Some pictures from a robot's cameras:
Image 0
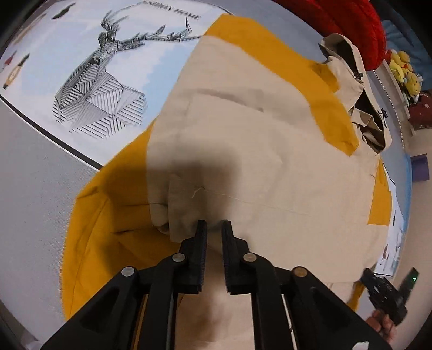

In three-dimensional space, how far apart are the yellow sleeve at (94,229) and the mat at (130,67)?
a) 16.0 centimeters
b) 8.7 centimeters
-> a
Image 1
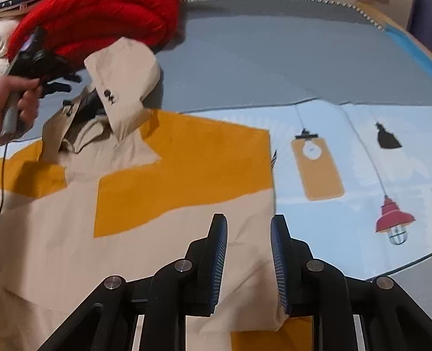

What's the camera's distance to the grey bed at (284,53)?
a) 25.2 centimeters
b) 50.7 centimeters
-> b
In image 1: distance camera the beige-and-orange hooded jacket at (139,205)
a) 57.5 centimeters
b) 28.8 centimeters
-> b
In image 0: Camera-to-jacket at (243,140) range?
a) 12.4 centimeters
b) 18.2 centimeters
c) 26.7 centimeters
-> a
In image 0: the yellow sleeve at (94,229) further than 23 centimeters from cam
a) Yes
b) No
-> b
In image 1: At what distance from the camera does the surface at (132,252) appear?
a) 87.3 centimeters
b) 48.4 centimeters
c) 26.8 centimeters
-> c
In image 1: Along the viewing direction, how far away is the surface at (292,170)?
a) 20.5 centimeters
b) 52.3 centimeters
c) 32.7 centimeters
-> c
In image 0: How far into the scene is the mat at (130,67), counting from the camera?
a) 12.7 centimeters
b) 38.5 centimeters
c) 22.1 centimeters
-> a
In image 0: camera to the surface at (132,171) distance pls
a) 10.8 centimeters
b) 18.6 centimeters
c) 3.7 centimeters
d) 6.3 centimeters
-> a
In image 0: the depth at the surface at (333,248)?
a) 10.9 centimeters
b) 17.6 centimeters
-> b
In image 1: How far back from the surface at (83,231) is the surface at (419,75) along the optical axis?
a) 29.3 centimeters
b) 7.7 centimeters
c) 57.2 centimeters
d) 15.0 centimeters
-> d
